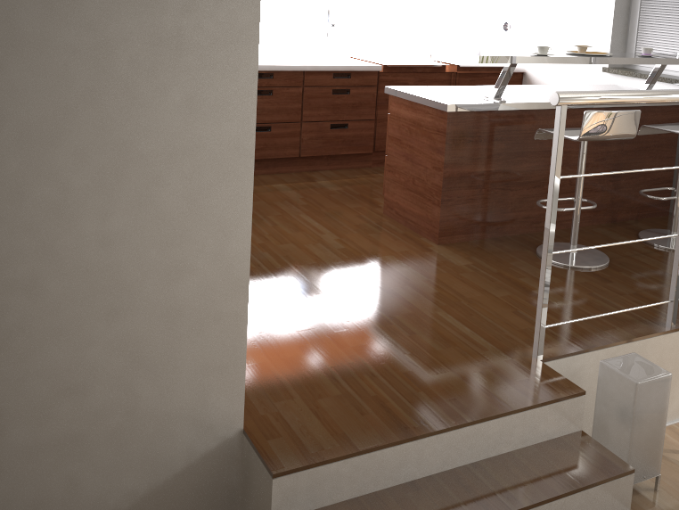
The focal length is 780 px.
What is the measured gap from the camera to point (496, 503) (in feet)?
8.46

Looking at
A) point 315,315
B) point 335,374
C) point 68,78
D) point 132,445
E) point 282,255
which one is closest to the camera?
point 68,78

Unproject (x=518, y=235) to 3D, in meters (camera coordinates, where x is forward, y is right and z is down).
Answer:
(4.60, 1.04, -0.11)

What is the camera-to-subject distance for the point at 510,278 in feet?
12.9

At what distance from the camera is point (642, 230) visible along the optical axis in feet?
15.7

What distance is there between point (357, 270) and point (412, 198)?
80 centimetres

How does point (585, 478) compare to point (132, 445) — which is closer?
point (132, 445)

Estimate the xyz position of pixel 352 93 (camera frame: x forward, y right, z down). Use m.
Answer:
(5.71, 0.09, -1.19)

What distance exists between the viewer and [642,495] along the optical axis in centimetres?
316

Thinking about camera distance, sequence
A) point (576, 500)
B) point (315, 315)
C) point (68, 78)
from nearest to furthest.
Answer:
1. point (68, 78)
2. point (576, 500)
3. point (315, 315)

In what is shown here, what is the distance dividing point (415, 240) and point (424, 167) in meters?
0.41

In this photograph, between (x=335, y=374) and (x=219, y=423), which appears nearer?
(x=219, y=423)

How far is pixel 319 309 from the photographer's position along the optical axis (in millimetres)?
3486

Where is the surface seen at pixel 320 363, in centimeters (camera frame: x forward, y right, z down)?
(304, -7, 39)

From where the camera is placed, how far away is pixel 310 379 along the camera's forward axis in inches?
115

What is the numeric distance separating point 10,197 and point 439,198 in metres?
2.64

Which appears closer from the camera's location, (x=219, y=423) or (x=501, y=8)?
(x=219, y=423)

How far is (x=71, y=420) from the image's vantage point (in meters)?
2.35

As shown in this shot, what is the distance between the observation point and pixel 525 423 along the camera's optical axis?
2.83 metres

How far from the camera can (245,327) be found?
8.20ft

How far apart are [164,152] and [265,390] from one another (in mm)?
1002

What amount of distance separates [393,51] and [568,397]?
4.20 meters

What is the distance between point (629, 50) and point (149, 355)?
4460 mm
